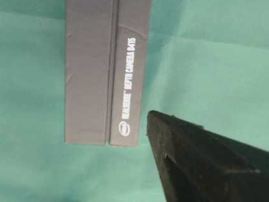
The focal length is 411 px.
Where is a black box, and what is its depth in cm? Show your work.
Position in the image: (108, 47)
Edges: (65, 48), (147, 49)
Span in pixels = √((147 − 65)² + (49 − 48)²) = 82 px
Real span ≈ 5.4 cm
Distance = focal length × real span / span in pixels = 411 × 5.4 / 82 = 27.1 cm
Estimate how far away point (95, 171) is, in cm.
41.2
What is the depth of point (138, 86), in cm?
28.1
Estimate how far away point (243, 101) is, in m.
0.367
